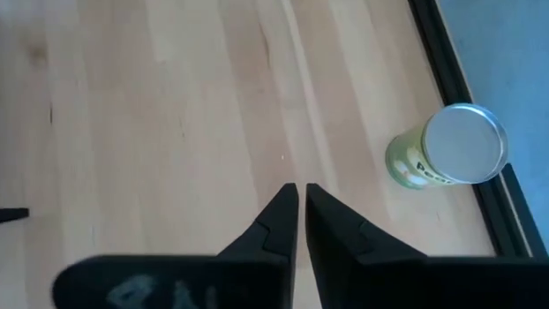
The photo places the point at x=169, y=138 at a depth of 34.8 cm.
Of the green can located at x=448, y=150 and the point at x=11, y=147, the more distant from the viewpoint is the point at x=11, y=147.
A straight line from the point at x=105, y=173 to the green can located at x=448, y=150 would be 36.8 cm long.
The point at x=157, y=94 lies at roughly 35.9 cm from the camera.
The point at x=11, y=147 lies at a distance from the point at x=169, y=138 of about 20.4 cm.
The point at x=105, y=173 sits 34.3 cm from the camera.
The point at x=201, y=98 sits 35.6 cm from the camera.
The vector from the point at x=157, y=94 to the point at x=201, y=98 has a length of 5.8 cm.
